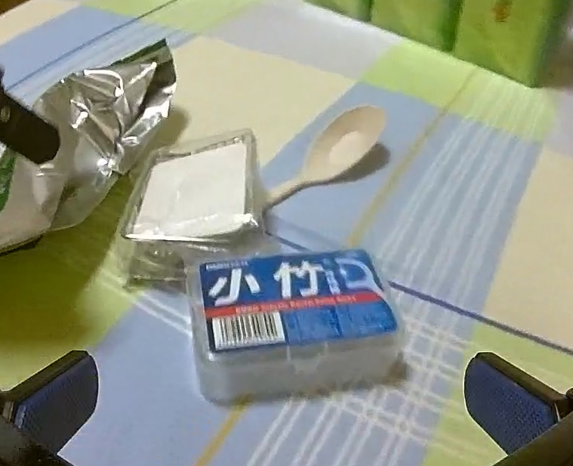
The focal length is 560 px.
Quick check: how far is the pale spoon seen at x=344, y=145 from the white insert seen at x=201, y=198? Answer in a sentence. I'd say 111mm.
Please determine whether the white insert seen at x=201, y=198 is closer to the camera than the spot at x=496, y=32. Yes
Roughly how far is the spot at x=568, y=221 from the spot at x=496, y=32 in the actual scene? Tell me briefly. About 193mm.
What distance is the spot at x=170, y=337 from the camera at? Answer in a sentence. It's roughly 246mm from the lens.
